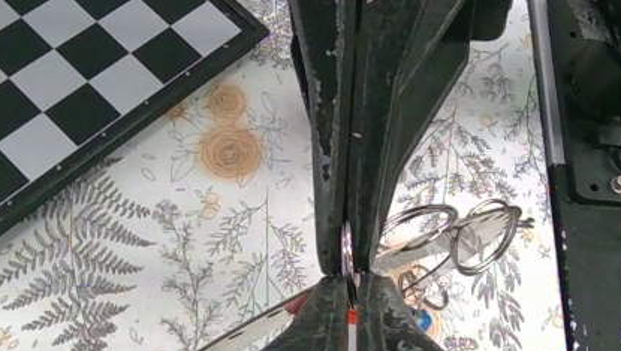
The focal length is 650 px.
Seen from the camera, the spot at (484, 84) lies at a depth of 505 mm.
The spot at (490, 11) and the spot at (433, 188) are 295 mm apart.
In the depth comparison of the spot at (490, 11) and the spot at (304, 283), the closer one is the spot at (490, 11).
